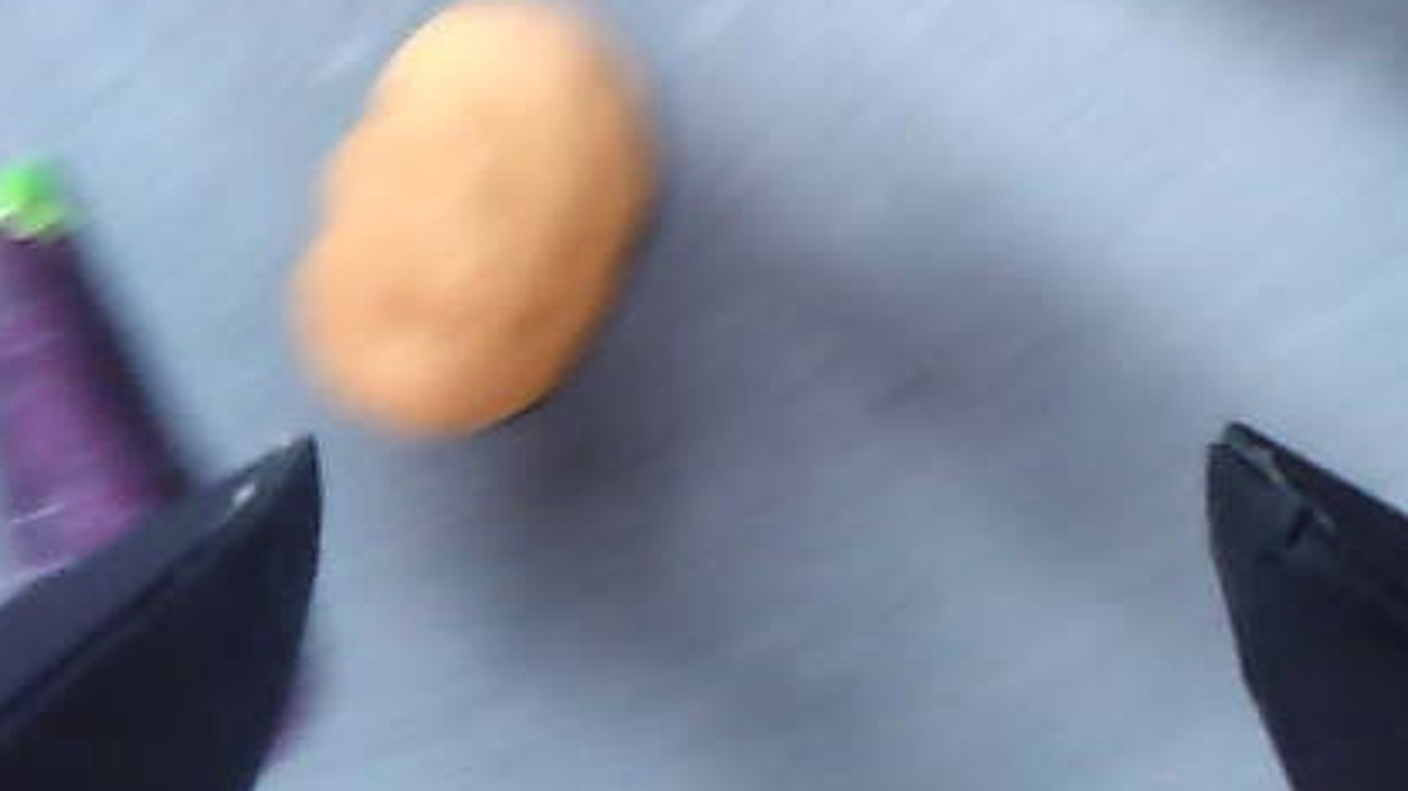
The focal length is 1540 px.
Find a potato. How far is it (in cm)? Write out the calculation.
Pixel: (490, 185)
Opposite edges: (329, 157), (621, 268)
Span in the image = sqrt((621 - 329)^2 + (268 - 157)^2) = 312 px
True span: about 6.5 cm
Distance = focal length * true span / span in the image = 1540 * 6.5 / 312 = 32.1 cm
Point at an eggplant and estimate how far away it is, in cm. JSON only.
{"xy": [83, 456], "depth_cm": 32.3}
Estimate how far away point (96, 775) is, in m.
0.081
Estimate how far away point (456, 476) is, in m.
0.341
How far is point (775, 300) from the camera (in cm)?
33.8
